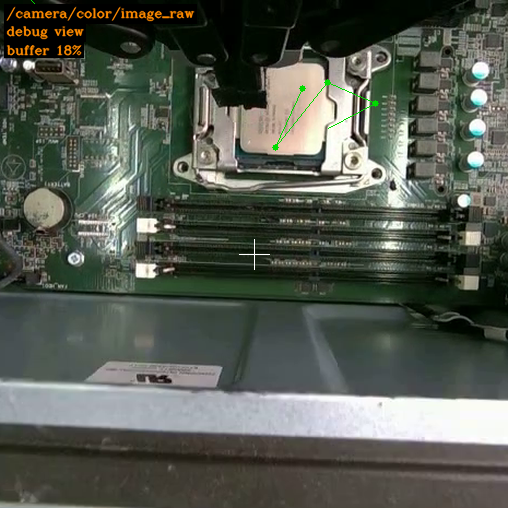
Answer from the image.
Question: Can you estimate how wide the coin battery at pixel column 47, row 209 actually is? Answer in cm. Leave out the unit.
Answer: 2.3

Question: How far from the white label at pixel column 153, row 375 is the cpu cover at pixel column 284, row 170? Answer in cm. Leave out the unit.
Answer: 12.6

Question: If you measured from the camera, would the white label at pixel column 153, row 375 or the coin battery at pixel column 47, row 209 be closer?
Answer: white label

